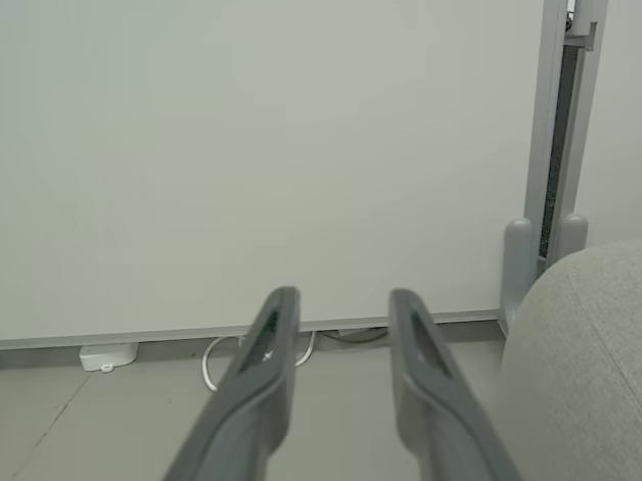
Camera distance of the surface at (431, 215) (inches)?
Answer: About 29 inches.
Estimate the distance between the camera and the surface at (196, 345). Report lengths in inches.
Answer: About 37 inches.
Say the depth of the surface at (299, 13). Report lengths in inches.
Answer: About 25 inches.
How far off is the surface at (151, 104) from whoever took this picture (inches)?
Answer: About 27 inches.
